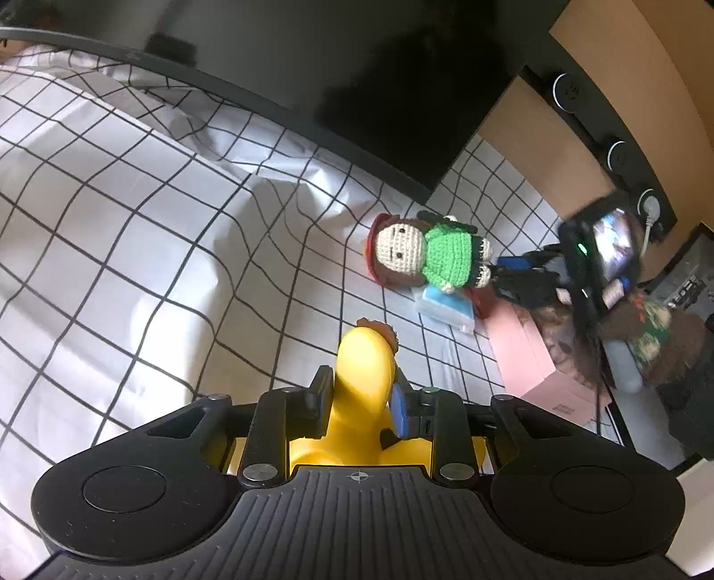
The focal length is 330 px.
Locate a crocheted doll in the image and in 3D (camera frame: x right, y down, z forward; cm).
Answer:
(428, 254), at (6.7, -3.8, 33.3)

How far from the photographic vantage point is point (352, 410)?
125 mm

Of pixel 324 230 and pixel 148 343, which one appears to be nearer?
pixel 148 343

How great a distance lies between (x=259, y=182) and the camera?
0.861 ft

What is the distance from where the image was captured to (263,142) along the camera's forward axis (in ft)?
1.145

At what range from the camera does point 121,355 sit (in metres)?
0.145

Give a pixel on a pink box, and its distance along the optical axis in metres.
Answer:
(531, 357), 0.342 metres

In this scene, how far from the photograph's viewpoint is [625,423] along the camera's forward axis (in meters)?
0.436

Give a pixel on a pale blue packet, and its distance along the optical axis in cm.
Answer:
(446,308), 34.7 cm

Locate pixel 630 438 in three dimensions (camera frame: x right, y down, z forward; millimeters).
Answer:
(483, 264, 411)

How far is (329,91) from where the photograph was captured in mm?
269

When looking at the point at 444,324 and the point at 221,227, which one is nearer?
the point at 221,227

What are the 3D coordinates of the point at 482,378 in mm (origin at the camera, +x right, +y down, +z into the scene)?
(135, 96, 349)

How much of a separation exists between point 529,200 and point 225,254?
1.514 feet

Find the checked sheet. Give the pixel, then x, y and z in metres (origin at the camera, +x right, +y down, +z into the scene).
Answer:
(134, 232), at (-0.141, -0.037, 0.170)

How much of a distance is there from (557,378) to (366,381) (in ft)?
0.958

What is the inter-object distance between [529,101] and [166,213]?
0.482 metres

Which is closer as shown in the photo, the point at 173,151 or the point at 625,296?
the point at 173,151

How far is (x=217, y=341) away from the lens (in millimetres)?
184

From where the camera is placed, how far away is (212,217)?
205 mm

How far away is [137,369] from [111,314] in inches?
1.43

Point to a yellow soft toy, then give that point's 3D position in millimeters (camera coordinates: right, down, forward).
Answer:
(363, 370), at (0, 30, 125)
